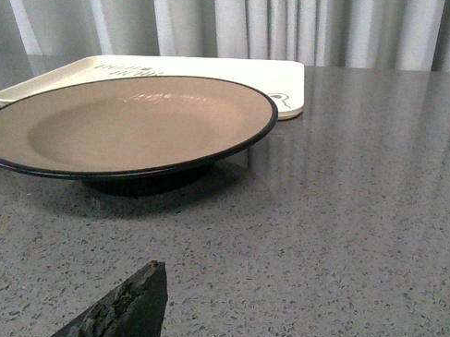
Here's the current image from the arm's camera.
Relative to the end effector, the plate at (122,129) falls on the left.
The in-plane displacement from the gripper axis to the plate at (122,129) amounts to 15 centimeters to the left and 5 centimeters down.
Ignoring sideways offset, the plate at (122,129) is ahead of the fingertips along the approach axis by 23 centimeters.
